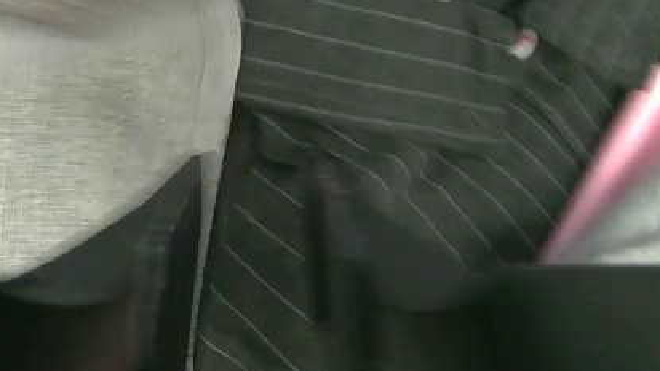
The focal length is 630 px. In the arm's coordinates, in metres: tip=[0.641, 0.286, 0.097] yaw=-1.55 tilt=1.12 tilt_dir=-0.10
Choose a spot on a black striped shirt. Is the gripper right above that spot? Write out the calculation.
Black striped shirt: at (395, 85)
Where the gripper would land: (224, 191)
Offset right in the image ≈ 0.052 m
Offset up in the image ≈ 0.034 m
Image right, in the arm's axes = (cos(yaw), sin(yaw)) = (cos(-1.55), sin(-1.55)) = (0.021, -1.000)
Image up, in the arm's axes = (-sin(yaw), cos(yaw)) = (1.000, 0.021)
Move = offset right × image right + offset up × image up = 0.052 × (0.021, -1.000) + 0.034 × (1.000, 0.021) = (0.035, -0.051) m
New position = tip + move = (0.641, 0.286) + (0.035, -0.051) = (0.676, 0.235) m
Distance to move = √(0.035² + (-0.051)²) = 0.062 m
Lined up (within 0.02 m)? 0.062 ≥ 0.02, so no
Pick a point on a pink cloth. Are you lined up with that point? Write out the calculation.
Pink cloth: at (651, 133)
Where the gripper would land: (224, 191)
Offset right in the image ≈ 0.152 m
Offset up in the image ≈ 0.024 m
Image right, in the arm's axes = (cos(yaw), sin(yaw)) = (cos(-1.55), sin(-1.55)) = (0.021, -1.000)
Image up, in the arm's axes = (-sin(yaw), cos(yaw)) = (1.000, 0.021)
Move = offset right × image right + offset up × image up = 0.152 × (0.021, -1.000) + 0.024 × (1.000, 0.021) = (0.027, -0.151) m
New position = tip + move = (0.641, 0.286) + (0.027, -0.151) = (0.668, 0.135) m
Distance to move = √(0.027² + (-0.151)²) = 0.153 m
Lined up (within 0.02 m)? 0.153 ≥ 0.02, so no
